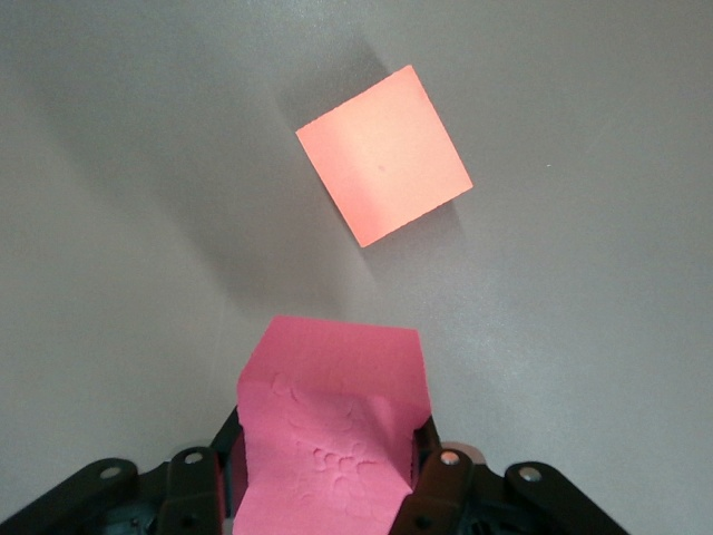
0.082 m of clearance, enough for the orange block? True or false? true
